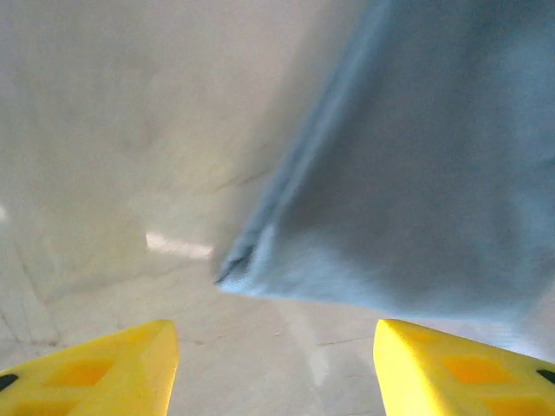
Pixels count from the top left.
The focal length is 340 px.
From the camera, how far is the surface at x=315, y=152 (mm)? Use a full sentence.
The surface at x=315, y=152 appears at a camera distance of 113 millimetres.
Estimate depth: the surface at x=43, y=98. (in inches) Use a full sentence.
Relative to the camera, the surface at x=43, y=98 sits at a depth of 2.9 inches.
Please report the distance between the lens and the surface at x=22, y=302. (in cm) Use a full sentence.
The estimated depth of the surface at x=22, y=302 from the camera is 9.4 centimetres.
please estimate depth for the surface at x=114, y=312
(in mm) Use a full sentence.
The camera is separated from the surface at x=114, y=312 by 109 millimetres.
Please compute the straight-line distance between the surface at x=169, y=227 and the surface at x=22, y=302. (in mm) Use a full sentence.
The actual distance between the surface at x=169, y=227 and the surface at x=22, y=302 is close to 44 millimetres.
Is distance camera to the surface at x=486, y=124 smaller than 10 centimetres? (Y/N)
N
